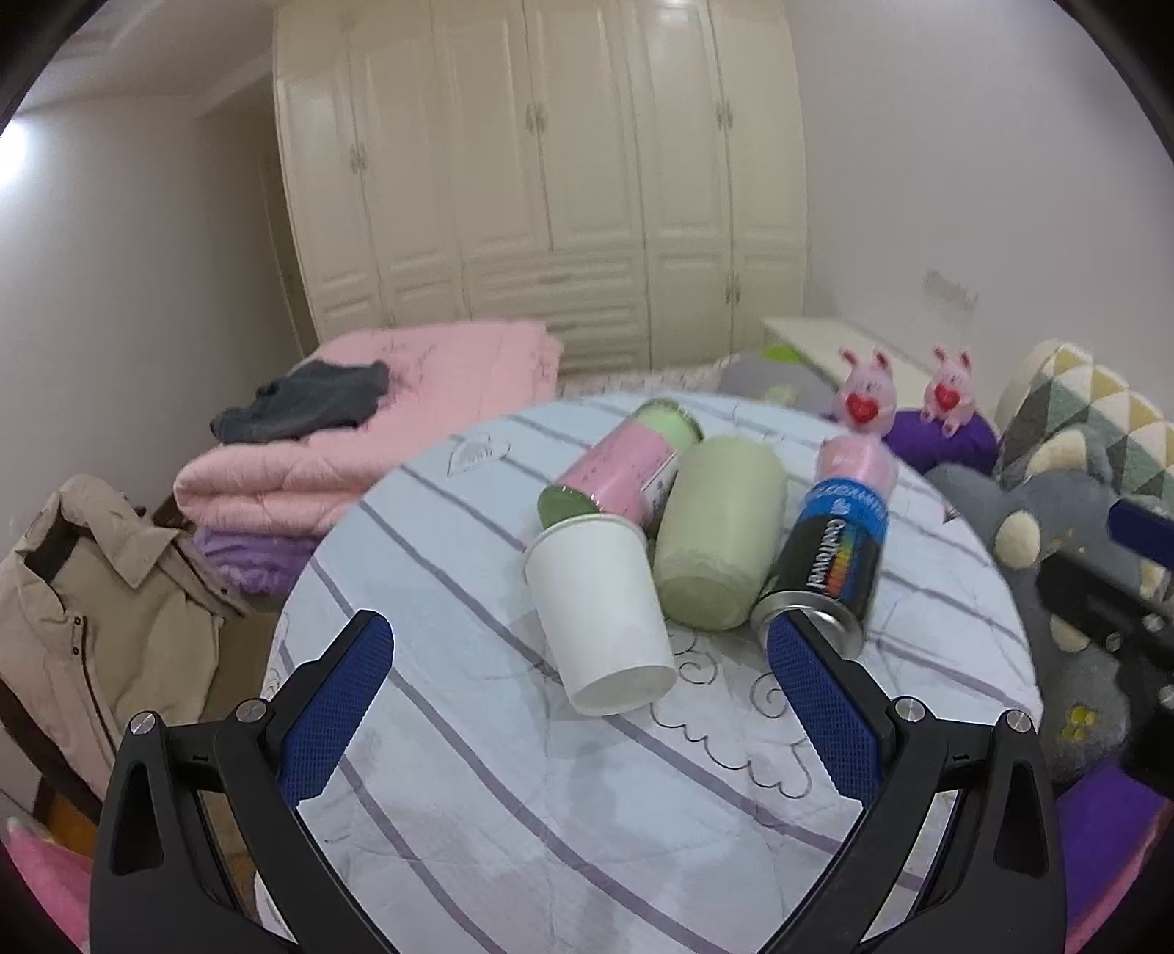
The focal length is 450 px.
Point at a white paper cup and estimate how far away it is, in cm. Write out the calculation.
Position in the image: (588, 577)
Opposite edges: (543, 628), (656, 601)
Apparent size = √((656 - 543)² + (628 - 601)²) = 116 px
Physical size ≈ 5.6 cm
Distance from the camera = focal length × physical size / apparent size = 450 × 5.6 / 116 = 21.7 cm
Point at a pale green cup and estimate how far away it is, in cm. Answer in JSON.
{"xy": [719, 534], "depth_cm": 22.8}
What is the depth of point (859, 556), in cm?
20.0
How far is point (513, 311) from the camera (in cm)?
188.0
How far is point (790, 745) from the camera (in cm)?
17.6
